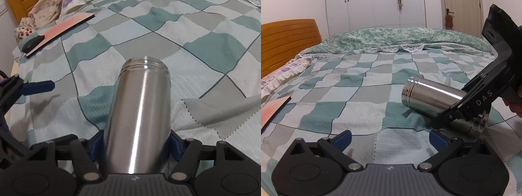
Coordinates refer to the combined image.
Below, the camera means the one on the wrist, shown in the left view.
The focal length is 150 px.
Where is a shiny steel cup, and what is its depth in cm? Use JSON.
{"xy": [138, 113], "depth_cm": 11.2}
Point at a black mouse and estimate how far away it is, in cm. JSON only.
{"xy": [33, 42], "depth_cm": 42.4}
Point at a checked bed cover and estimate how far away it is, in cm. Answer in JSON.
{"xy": [205, 36], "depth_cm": 27.6}
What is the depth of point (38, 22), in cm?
63.4
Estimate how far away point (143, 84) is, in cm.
12.6
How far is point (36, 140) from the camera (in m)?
0.184
